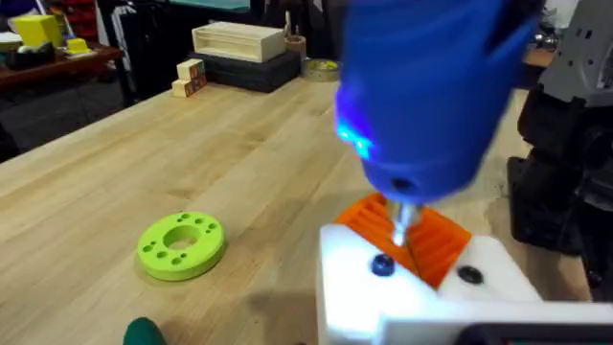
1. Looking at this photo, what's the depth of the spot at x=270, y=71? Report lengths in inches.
I'd say 30.2 inches.
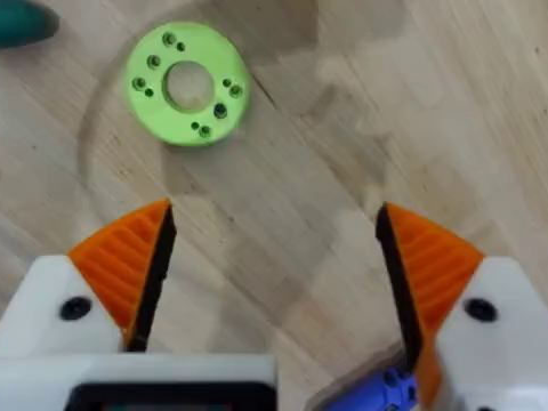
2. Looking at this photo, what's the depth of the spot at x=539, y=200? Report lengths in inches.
I'd say 15.8 inches.
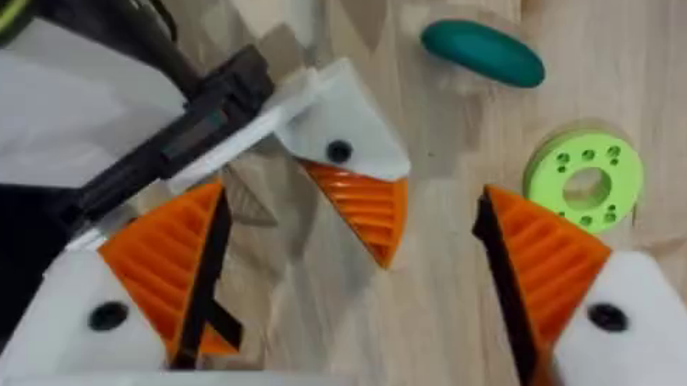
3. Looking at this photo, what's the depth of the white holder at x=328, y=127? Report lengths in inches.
I'd say 8.2 inches.
